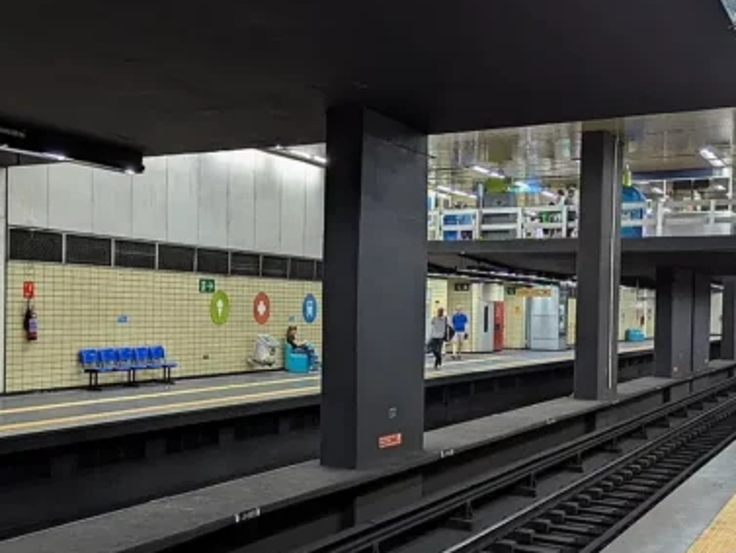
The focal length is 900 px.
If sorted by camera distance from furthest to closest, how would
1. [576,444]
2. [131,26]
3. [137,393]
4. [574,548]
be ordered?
[137,393], [576,444], [574,548], [131,26]

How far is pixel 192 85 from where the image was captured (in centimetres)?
618

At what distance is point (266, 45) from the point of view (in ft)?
17.4

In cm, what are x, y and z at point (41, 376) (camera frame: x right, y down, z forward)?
(-464, 141, 1241)

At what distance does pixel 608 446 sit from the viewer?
11727mm

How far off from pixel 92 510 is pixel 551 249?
9.53 meters

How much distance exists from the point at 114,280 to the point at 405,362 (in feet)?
25.7

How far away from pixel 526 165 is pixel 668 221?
10.6 ft

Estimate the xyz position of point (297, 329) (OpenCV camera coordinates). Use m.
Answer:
(-1.51, 1.13, 19.17)

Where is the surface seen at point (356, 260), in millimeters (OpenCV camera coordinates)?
(-98, -113, 6890)

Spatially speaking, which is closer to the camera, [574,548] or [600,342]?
[574,548]

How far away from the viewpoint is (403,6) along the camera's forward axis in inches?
184

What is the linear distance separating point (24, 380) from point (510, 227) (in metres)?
8.79

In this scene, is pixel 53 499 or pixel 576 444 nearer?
pixel 53 499

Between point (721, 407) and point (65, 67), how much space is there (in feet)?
45.1

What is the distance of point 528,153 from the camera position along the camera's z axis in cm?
1470

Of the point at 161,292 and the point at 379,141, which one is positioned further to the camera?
the point at 161,292

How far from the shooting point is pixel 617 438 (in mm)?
12213

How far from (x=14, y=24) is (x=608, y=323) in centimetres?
981

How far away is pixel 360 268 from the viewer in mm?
6893

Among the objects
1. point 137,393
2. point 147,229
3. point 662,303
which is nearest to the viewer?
point 137,393

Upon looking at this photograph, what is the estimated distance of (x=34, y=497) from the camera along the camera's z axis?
8.30 m

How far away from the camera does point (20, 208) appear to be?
12.2m
